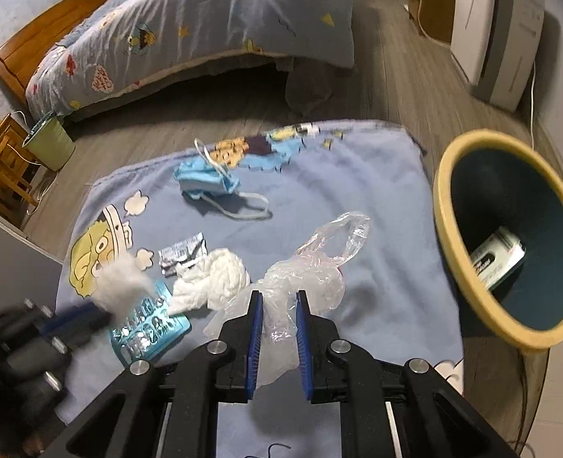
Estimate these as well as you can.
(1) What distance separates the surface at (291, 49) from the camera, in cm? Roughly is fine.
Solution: 50 centimetres.
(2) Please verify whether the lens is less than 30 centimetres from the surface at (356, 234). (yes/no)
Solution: Yes.
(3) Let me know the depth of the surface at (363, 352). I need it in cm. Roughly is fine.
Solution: 7 centimetres.
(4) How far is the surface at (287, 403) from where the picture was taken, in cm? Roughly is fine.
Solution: 17 centimetres.
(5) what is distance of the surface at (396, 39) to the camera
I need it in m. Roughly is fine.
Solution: 0.92 metres.
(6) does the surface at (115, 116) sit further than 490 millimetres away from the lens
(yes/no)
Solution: Yes.
